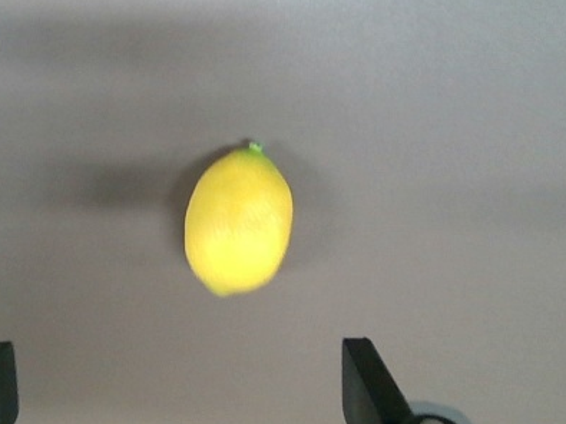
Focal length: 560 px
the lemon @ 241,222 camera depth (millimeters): 278
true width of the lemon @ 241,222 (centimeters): 5.6
